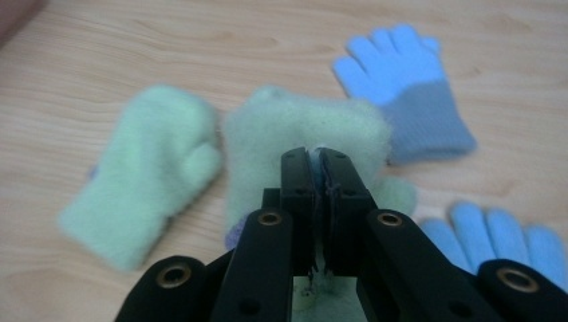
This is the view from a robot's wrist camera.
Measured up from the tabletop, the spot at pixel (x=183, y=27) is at 0.0 cm.
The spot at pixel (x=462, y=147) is 1.7 cm above the tabletop.
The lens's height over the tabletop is 17.2 cm.
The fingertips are 7.0 cm off the tabletop.
